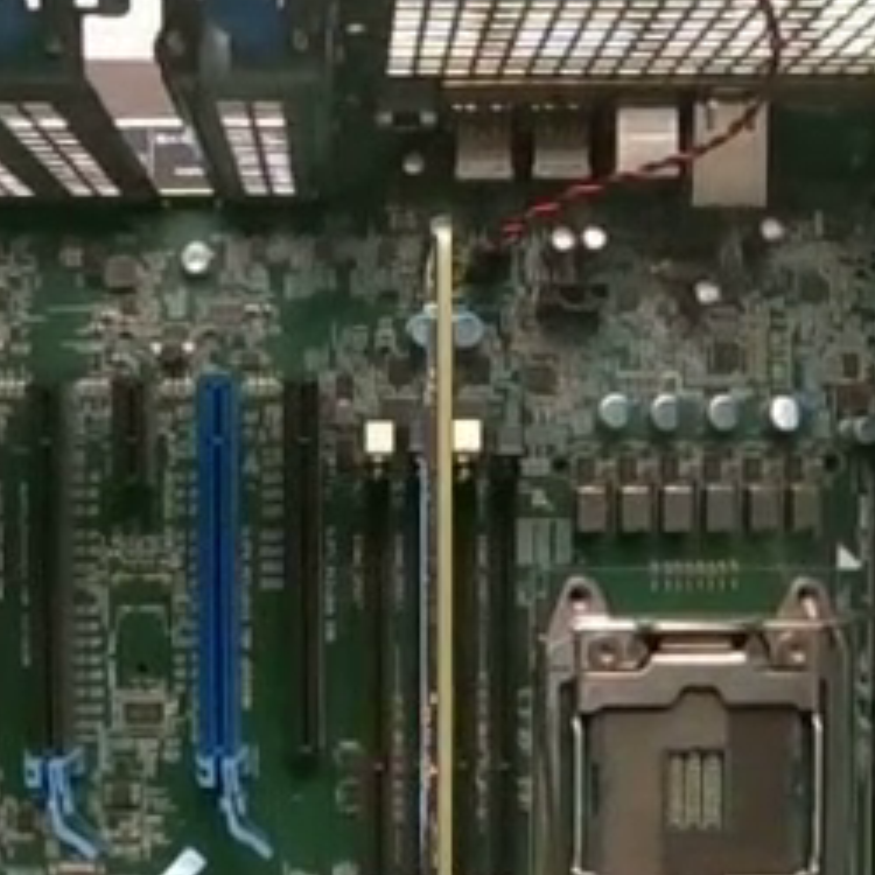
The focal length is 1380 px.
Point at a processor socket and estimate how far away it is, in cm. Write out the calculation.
Location: (691, 799)
Edges: (540, 784), (845, 784)
Apparent size = 845 - 540 = 305 px
Real size ≈ 7.5 cm
Depth = focal length * real size / apparent size = 1380 * 7.5 / 305 = 33.9 cm
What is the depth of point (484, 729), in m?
0.34
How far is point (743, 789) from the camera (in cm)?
33.7
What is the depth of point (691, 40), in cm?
27.4
